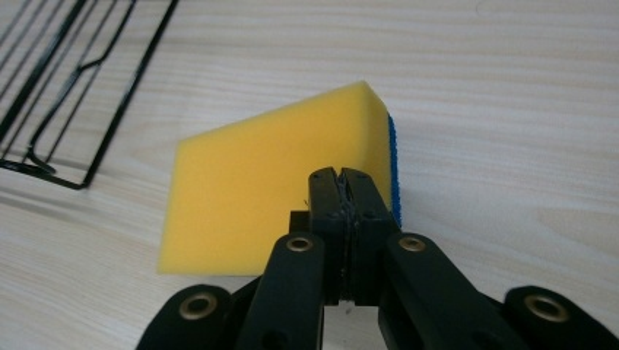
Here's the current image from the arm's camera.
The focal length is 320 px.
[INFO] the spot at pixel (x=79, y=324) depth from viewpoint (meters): 0.183
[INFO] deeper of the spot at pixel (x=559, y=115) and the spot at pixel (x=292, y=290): spot at pixel (x=559, y=115)
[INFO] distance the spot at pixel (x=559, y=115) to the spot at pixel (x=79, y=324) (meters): 0.293
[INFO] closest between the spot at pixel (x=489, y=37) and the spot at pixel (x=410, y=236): spot at pixel (x=410, y=236)
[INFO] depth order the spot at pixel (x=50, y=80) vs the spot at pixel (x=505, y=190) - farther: spot at pixel (x=50, y=80)
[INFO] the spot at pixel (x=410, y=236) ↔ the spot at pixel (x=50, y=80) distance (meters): 0.326
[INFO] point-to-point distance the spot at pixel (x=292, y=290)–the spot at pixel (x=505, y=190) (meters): 0.145
